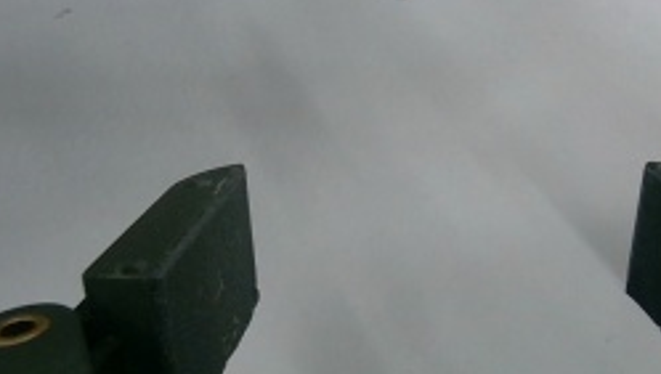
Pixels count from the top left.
Q: the depth at the spot at (1,197)?
1. 57.2 cm 2. 21.8 cm 3. 35.3 cm
A: 2
Q: quick q: the spot at (420,91) under 60 cm from the cam?
1. No 2. Yes
A: 2
Q: depth from camera for the spot at (86,3)
1. 16.5 cm 2. 9.2 cm 3. 29.4 cm
A: 3
Q: Give me the direct distance from the spot at (86,3) to the spot at (274,75).
1. 10.2 cm 2. 18.6 cm
A: 1
Q: Check if the spot at (274,213) is closer to camera than the spot at (17,17).
1. Yes 2. No
A: 1
Q: So how far is the spot at (274,213) from the spot at (1,197)?
1. 4.9 cm 2. 9.5 cm 3. 36.3 cm 4. 18.6 cm
A: 2
Q: Q: distance between the spot at (420,91) and the spot at (17,17)?
1. 89.4 cm 2. 40.9 cm 3. 8.6 cm 4. 18.7 cm
A: 4
